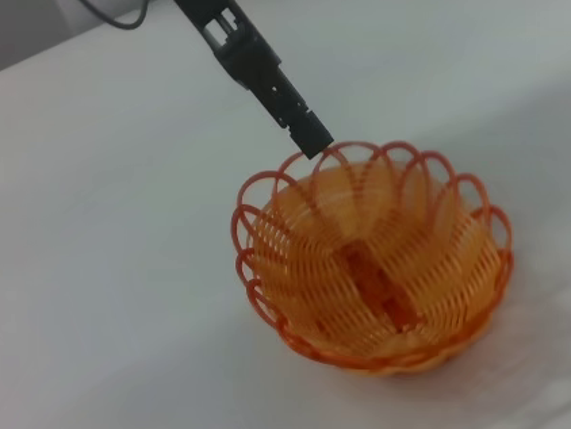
How far is the surface at x=303, y=85 from where the picture was taken?
Roughly 26.2 inches from the viewpoint.
Tell me whether the surface at x=2, y=84 is closer to the camera than the surface at x=184, y=351. Write 1 for yes and 0 for no.
0
So how far away from us is the surface at x=112, y=79 in this picture?
About 31.0 inches from the camera.
Quick check: how far is the surface at x=302, y=420 from the surface at x=537, y=168?
Close to 8.5 inches.
Give me the range from the camera to the surface at x=169, y=152.
Approximately 25.7 inches.
Of the two, the surface at x=537, y=168 and the surface at x=302, y=420, which is closest to the camera?
The surface at x=302, y=420 is closest.
For the log: distance between the surface at x=112, y=79 and the surface at x=303, y=85?
Estimated: 8.5 inches.
